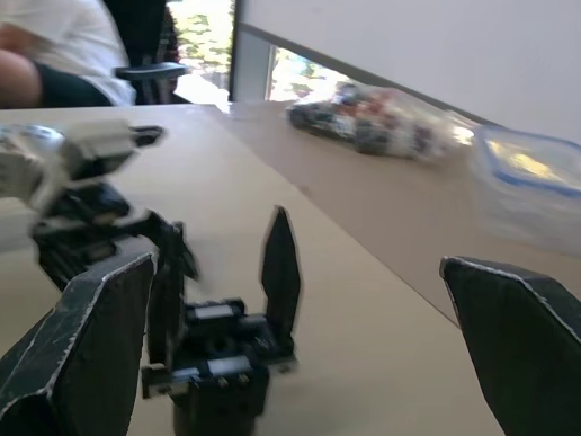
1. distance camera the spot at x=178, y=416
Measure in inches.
Roughly 8.9 in.
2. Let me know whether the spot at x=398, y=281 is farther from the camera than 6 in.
Yes
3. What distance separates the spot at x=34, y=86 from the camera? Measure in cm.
Estimated at 89.4 cm.
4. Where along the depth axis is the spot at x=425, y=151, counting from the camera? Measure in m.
0.651 m or so.
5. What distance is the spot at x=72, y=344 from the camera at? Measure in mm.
Roughly 62 mm.
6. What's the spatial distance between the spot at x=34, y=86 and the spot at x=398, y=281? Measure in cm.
Roughly 86.1 cm in a straight line.
